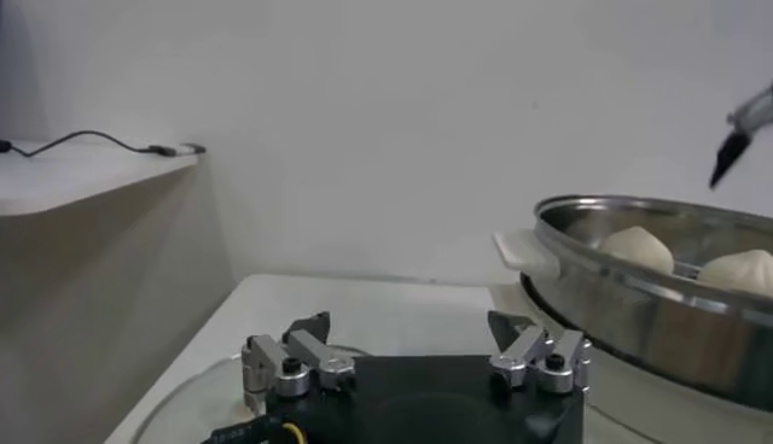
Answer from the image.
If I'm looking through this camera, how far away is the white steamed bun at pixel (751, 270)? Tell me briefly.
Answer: Around 14.9 inches.
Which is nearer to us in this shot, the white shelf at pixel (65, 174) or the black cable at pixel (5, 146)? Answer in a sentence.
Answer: That would be the white shelf.
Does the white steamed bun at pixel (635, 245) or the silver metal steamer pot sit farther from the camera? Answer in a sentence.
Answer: The white steamed bun sits farther back.
